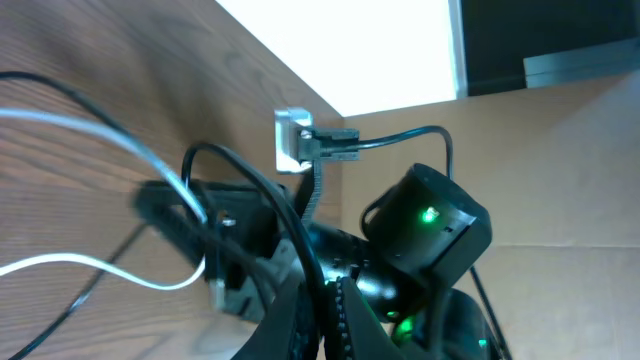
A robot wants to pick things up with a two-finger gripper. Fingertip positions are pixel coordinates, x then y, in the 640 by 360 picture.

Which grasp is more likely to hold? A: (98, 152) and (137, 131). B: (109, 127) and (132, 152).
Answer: A

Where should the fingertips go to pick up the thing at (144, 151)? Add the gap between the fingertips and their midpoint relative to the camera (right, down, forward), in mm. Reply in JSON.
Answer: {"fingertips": [[114, 155], [127, 125]], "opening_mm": 42, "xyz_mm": [-242, -49, 388]}

